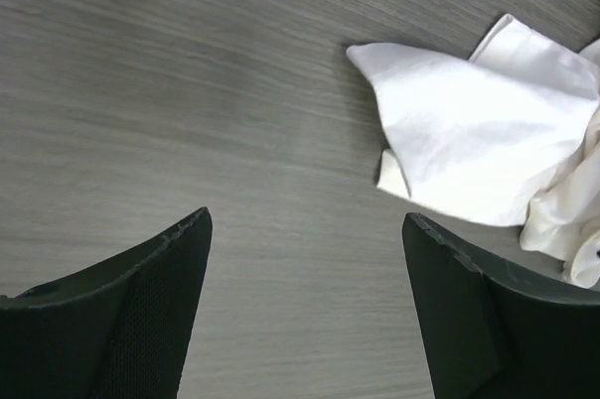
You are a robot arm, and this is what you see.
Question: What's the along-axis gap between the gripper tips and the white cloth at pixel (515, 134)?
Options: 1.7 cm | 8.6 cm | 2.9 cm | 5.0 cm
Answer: 8.6 cm

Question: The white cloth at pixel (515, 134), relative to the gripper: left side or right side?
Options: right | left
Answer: right

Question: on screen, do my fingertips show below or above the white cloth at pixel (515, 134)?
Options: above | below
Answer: below

